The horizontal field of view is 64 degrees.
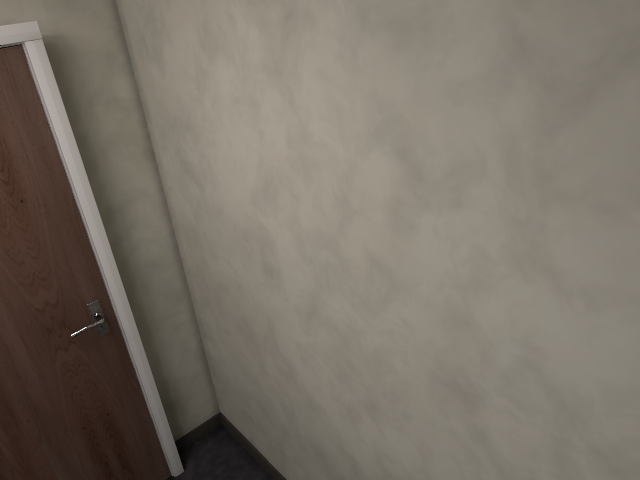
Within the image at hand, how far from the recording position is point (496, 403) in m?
1.112

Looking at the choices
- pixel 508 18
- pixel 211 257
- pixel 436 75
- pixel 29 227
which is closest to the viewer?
pixel 508 18

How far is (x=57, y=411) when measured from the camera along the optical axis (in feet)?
6.552

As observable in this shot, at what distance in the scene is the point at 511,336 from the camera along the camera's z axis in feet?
3.306

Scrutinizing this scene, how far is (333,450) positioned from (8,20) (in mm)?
1765

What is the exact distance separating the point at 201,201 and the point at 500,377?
121.5 cm

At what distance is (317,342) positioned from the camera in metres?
1.621

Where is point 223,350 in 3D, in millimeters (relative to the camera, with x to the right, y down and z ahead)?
(-434, 497, 2324)

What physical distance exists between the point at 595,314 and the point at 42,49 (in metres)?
1.639

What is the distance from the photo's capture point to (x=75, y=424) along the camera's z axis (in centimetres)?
206.7

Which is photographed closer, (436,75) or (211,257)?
(436,75)

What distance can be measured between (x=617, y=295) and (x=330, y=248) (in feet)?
2.329

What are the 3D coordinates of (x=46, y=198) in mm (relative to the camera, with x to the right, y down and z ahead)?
(-914, -139, 1725)

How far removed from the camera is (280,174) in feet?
4.625

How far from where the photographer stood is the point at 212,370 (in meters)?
2.565

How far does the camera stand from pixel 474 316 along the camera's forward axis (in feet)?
3.485

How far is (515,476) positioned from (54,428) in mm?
1714

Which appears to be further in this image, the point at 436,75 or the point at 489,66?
the point at 436,75

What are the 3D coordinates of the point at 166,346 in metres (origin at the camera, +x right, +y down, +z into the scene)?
(-0.706, 0.490, 2.375)

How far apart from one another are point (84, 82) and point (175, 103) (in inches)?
13.75

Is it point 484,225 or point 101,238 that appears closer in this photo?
point 484,225

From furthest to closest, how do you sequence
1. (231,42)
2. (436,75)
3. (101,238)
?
(101,238)
(231,42)
(436,75)

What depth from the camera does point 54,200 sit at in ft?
5.723
